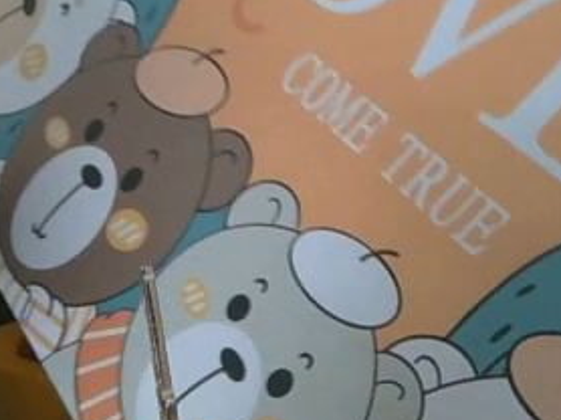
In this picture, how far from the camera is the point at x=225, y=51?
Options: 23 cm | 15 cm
15 cm
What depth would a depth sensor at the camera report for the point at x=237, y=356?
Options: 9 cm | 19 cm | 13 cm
13 cm
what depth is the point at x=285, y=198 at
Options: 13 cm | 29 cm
13 cm
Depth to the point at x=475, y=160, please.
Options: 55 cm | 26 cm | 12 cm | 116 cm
12 cm
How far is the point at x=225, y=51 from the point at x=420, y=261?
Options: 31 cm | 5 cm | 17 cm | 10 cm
5 cm
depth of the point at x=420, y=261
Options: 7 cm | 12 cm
12 cm
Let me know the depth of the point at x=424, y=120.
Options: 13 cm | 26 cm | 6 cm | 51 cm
13 cm
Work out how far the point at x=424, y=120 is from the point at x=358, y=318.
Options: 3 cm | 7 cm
3 cm
